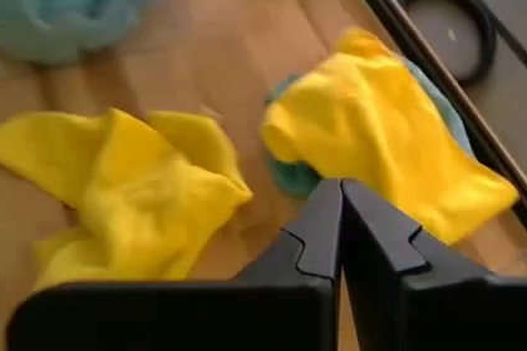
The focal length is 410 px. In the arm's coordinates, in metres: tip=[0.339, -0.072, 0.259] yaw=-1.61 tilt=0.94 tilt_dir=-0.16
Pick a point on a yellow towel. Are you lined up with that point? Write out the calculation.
Yellow towel: at (354, 123)
Where the gripper would land, going straight down: (263, 323)
Offset right in the picture ≈ 0.061 m
Offset up in the picture ≈ 0.145 m
Picture right, in the arm's axes = (cos(yaw), sin(yaw)) = (cos(-1.61), sin(-1.61)) = (-0.039, -0.999)
Picture up, in the arm's axes = (-sin(yaw), cos(yaw)) = (0.999, -0.039)
Move = offset right × picture right + offset up × picture up = 0.061 × (-0.039, -0.999) + 0.145 × (0.999, -0.039) = (0.142, -0.067) m
Goal = tip + move = (0.339, -0.072) + (0.142, -0.067) = (0.481, -0.139) m
Distance to move = √(0.142² + (-0.067)²) = 0.157 m
Lined up (within 0.02 m)? 0.157 ≥ 0.02, so no
